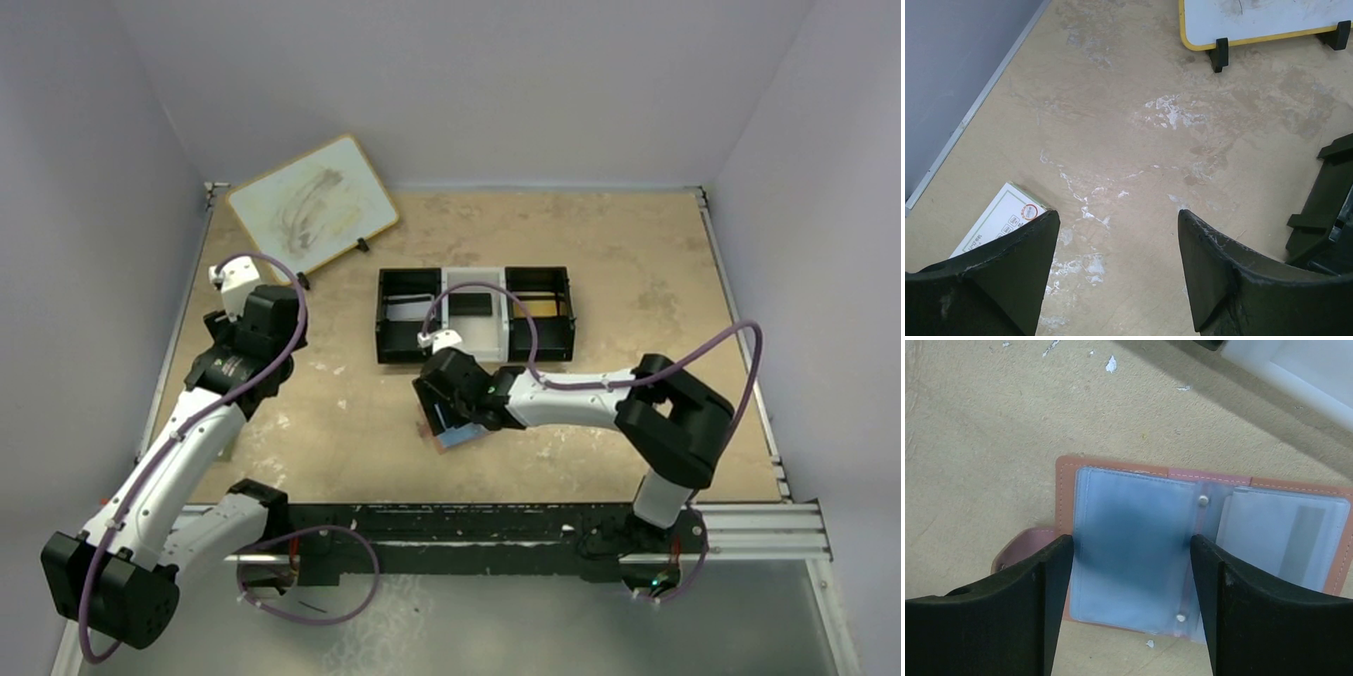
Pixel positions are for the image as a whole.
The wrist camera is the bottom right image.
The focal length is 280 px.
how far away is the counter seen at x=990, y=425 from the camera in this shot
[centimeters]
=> 14.6 centimeters
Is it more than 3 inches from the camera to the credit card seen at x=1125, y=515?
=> Yes
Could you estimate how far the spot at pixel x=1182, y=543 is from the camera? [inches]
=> 6.0 inches
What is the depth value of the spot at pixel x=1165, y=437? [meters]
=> 0.139 meters
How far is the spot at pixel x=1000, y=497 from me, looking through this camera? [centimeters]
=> 15.7 centimeters
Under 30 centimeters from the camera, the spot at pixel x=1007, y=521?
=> Yes
